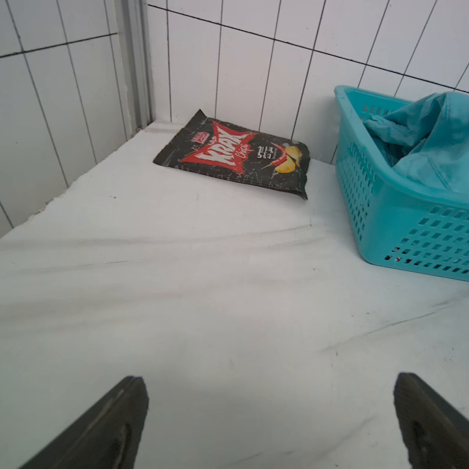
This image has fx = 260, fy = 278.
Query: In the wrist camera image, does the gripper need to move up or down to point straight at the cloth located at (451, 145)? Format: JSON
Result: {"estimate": "up"}
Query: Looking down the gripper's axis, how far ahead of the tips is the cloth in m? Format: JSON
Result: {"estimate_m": 0.203}
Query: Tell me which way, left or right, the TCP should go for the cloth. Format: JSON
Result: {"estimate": "right"}
